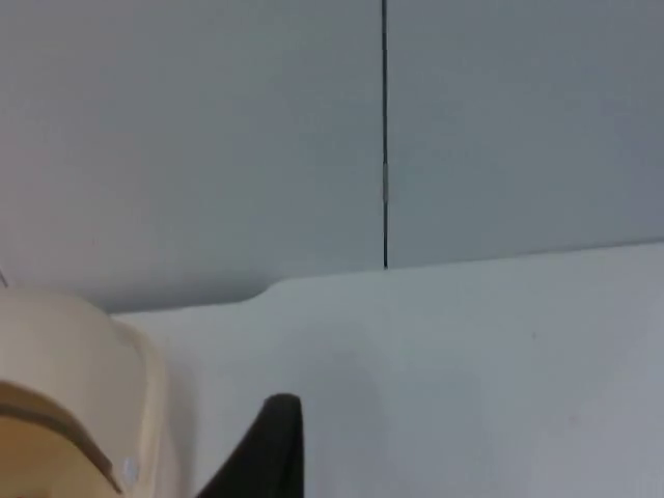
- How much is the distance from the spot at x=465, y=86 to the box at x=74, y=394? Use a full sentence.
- The 3D distance between the spot at x=465, y=86 and the box at x=74, y=394 comes to 0.387 metres.
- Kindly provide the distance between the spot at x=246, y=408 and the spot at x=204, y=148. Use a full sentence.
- The actual distance between the spot at x=246, y=408 and the spot at x=204, y=148 is close to 0.238 metres.
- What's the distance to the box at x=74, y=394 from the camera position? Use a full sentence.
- Measured from the camera, the box at x=74, y=394 is 0.335 metres away.
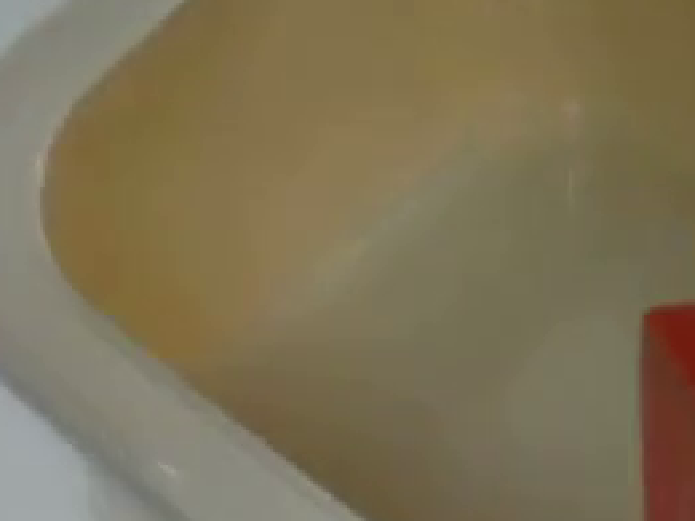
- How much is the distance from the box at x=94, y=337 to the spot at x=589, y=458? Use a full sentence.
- The 3D distance between the box at x=94, y=337 and the spot at x=589, y=458 comes to 0.160 metres.
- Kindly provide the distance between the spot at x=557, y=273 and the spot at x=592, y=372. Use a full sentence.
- The actual distance between the spot at x=557, y=273 and the spot at x=592, y=372 is close to 0.034 metres.
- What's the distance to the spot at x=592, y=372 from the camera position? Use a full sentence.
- Measured from the camera, the spot at x=592, y=372 is 0.442 metres away.
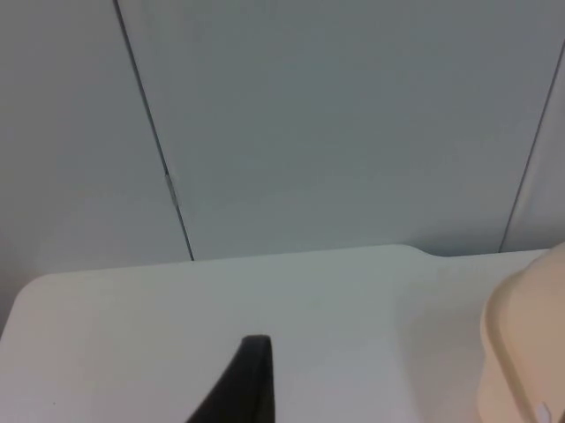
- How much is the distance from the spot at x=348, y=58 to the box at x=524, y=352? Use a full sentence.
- The 3D distance between the spot at x=348, y=58 and the box at x=524, y=352 comes to 0.292 metres.
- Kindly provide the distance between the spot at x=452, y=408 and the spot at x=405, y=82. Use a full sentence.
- The actual distance between the spot at x=452, y=408 and the spot at x=405, y=82 is close to 0.320 metres.
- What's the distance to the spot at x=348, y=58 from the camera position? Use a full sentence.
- Measured from the camera, the spot at x=348, y=58 is 0.501 metres away.
